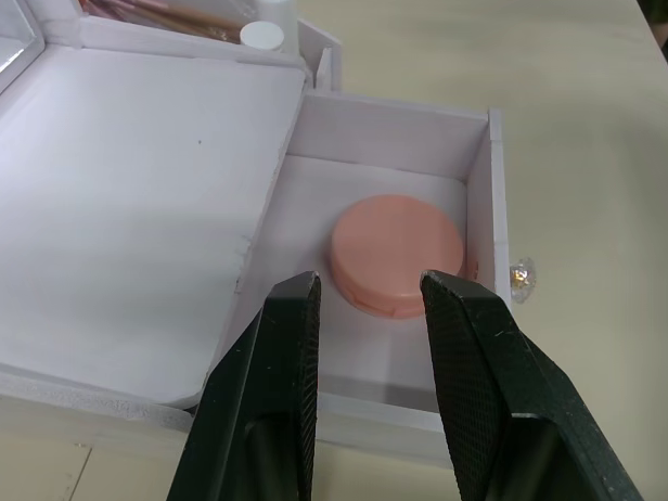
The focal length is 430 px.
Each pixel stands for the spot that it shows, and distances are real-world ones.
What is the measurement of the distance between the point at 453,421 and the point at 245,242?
9.8 centimetres

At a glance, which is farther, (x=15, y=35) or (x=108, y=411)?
(x=15, y=35)

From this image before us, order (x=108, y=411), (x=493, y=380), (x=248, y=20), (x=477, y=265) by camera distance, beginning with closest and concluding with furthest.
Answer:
(x=493, y=380) < (x=108, y=411) < (x=477, y=265) < (x=248, y=20)

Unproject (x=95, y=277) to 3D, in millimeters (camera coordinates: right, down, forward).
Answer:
(-82, 9, 145)

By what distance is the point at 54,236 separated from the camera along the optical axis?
0.157 meters

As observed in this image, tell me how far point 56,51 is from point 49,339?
0.547 feet

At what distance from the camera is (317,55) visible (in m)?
0.320

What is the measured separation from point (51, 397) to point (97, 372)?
1.4cm

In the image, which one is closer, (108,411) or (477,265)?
(108,411)

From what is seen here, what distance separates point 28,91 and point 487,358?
0.803 ft

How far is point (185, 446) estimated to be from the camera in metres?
0.058

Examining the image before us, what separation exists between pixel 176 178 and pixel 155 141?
27 mm

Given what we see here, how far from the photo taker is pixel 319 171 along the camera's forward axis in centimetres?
22.8

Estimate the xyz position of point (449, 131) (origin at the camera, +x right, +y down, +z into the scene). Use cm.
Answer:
(5.5, -5.7, 20.5)

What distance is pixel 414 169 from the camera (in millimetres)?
227

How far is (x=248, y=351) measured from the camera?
0.068 metres

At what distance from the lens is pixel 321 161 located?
23.2 centimetres

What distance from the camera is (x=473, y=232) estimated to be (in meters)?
0.187

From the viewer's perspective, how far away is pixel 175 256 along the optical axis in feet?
0.488

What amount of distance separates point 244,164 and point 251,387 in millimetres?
130

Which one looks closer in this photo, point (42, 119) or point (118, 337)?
point (118, 337)

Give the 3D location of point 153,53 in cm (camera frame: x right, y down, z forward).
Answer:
(-9.0, -9.9, 21.2)

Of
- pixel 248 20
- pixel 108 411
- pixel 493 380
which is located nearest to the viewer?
pixel 493 380
